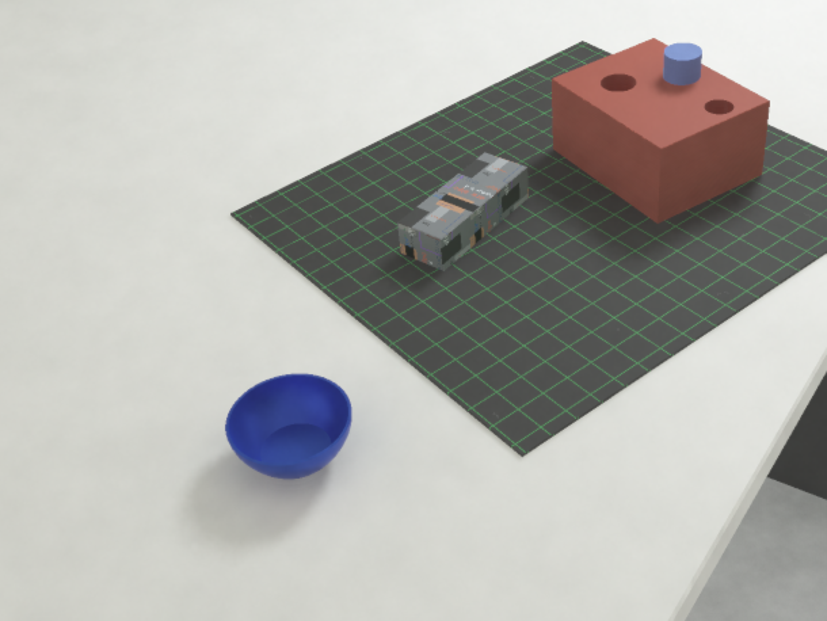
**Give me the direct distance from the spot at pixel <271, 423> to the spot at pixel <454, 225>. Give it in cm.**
22.2 centimeters

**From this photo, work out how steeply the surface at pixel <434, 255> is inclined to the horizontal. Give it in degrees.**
90 deg

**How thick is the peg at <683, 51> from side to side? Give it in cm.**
3.1 centimeters

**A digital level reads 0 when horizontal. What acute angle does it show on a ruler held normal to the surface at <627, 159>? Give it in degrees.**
0 deg

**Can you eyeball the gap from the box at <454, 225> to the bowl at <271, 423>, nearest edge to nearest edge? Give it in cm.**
16.7 centimeters

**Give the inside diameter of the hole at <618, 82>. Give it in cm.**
3.0 centimeters

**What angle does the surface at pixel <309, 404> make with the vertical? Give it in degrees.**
33 deg

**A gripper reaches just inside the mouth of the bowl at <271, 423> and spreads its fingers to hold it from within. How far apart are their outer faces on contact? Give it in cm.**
8.0 centimeters

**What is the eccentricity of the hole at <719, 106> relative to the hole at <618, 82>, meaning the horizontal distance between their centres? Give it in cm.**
8.9 centimeters

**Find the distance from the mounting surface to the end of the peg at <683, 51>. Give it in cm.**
2.3 centimeters

